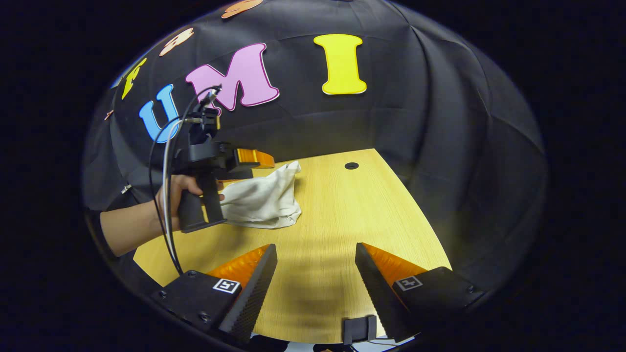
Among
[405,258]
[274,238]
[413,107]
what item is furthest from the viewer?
[413,107]

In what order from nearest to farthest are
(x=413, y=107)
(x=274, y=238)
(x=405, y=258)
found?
1. (x=405, y=258)
2. (x=274, y=238)
3. (x=413, y=107)

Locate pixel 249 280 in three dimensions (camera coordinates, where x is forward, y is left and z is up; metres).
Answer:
(0.079, 0.044, -0.078)

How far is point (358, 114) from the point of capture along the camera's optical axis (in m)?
0.556

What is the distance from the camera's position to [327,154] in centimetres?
70.3

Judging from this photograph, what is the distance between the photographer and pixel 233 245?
1.169 feet

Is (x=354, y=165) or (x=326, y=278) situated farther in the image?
(x=354, y=165)

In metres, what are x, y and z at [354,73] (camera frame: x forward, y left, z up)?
(0.418, -0.143, 0.430)

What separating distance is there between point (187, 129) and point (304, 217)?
70.0 cm

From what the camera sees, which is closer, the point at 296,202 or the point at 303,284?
the point at 303,284

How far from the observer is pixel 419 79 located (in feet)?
1.286

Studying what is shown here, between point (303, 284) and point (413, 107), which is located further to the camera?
point (413, 107)

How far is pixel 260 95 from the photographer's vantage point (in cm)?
47.3

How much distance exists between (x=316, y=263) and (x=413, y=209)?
285 millimetres

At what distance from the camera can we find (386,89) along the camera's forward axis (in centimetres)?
45.9

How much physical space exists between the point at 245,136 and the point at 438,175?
2.734ft

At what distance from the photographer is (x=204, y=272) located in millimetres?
273

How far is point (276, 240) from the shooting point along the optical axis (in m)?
0.360

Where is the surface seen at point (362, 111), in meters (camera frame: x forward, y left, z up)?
(0.543, -0.193, 0.308)

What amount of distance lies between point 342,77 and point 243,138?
489mm

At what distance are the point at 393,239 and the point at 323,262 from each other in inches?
6.37

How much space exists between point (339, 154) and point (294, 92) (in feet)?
1.188

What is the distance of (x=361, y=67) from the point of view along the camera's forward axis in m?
0.398
